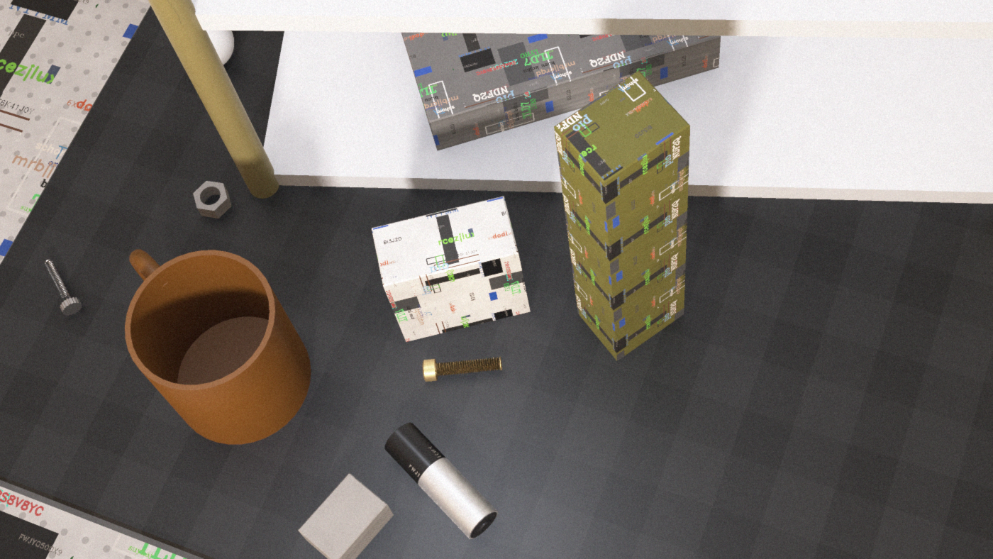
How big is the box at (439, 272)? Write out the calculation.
Physical span: about 7.3 cm
Edges: (383, 286), (518, 253)
Apparent span = sqrt((518 - 383)^2 + (286 - 253)^2) = 139 px
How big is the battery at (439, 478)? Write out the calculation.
Physical span: about 7.3 cm
Edges: (394, 432), (487, 528)
Apparent span = sqrt((487 - 394)^2 + (528 - 432)^2) = 134 px
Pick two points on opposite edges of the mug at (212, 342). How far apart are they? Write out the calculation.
Physical span: about 11.3 cm
Edges: (166, 263), (267, 436)
Apparent span = sqrt((267 - 166)^2 + (436 - 263)^2) = 200 px
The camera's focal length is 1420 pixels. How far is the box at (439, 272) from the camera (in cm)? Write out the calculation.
Depth = focal length * physical span / apparent span = 1420 * 7.3 / 139 = 74.6 cm
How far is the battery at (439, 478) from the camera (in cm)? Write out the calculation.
Depth = focal length * physical span / apparent span = 1420 * 7.3 / 134 = 77.4 cm
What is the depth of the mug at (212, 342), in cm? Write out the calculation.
Depth = focal length * physical span / apparent span = 1420 * 11.3 / 200 = 80.2 cm
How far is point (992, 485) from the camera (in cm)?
75.0
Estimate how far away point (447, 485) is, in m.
0.759
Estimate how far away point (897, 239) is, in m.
0.816
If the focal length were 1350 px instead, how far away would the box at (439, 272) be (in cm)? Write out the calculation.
Depth = focal length * physical span / apparent span = 1350 * 7.3 / 139 = 70.9 cm
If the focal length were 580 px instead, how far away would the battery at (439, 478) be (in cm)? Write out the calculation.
Depth = focal length * physical span / apparent span = 580 * 7.3 / 134 = 31.6 cm
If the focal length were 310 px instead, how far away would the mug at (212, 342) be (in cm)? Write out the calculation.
Depth = focal length * physical span / apparent span = 310 * 11.3 / 200 = 17.5 cm
